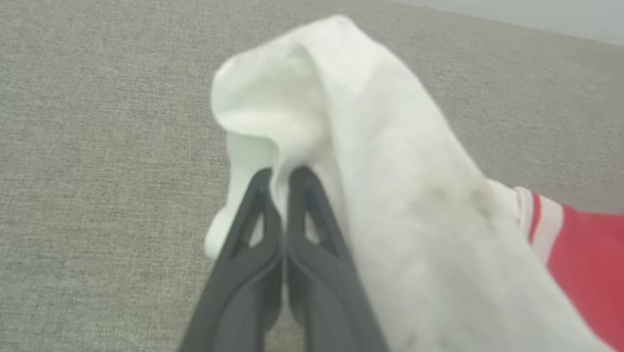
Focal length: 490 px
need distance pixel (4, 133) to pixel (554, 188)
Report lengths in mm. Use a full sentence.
Measured in 3D, the distance from pixel (4, 133) to pixel (554, 188) is 290 millimetres.
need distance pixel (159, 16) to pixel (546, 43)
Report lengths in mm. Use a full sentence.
Measured in 3D, the distance from pixel (159, 16) to pixel (546, 43) is 344 millimetres.
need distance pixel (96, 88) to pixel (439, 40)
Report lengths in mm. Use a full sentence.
Measured in 3D, the distance from pixel (96, 88) to pixel (439, 40) is 266 millimetres.
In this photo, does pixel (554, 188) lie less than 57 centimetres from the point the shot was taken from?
Yes
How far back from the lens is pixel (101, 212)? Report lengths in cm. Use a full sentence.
From the lens, pixel (101, 212) is about 20.1 centimetres away.
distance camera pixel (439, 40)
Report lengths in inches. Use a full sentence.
The depth of pixel (439, 40) is 15.3 inches.
